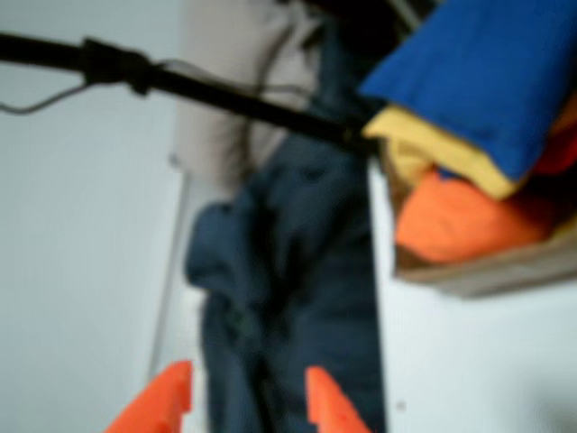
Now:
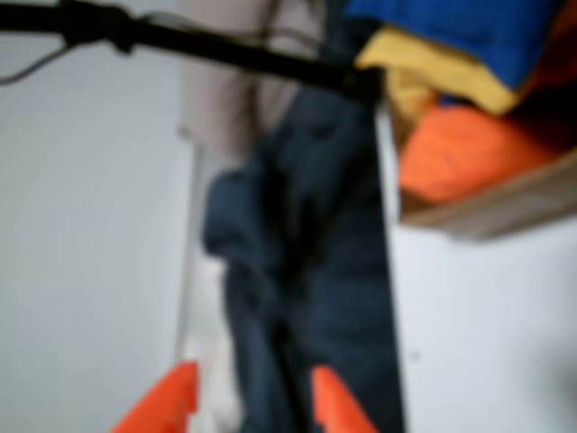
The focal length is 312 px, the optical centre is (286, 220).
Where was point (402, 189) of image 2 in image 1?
[397, 247]
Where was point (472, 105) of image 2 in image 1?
[470, 184]
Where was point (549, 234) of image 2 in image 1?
[533, 299]
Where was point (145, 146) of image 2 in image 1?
[131, 170]
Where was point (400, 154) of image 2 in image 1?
[396, 213]
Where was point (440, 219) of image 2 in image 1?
[436, 279]
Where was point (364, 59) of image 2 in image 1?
[370, 130]
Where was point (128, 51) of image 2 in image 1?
[144, 94]
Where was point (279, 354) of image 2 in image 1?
[257, 395]
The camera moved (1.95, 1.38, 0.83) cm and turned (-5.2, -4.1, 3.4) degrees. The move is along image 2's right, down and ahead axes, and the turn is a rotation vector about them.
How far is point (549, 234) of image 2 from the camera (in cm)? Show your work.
Same point in image 1: (533, 299)
Lens distortion: small
Corrected for the turn = (533, 299) rotated by (5.2, 4.1, -3.4) degrees = (570, 257)
Parallax in y = 257 - 234 = 23 px
Pixels from centre = 257 - 220 = 37 px
Depth = (focal length · move down - pixels from centre · move ahead) / parallax = (312 · 1.38 - 37 · 0.83) / 23 = (430.56 - 30.71) / 23 = 399.85 / 23 = 17.4 cm
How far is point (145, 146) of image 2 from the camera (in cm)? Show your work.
Same point in image 1: (131, 170)
Lens distortion: small
Corrected for the turn = (131, 170) rotated by (5.2, 4.1, -3.4) degrees = (152, 151)
Parallax in x = 152 - 145 = 7 px, too small to triangulate
Estimated depth ≈ 105.0 cm
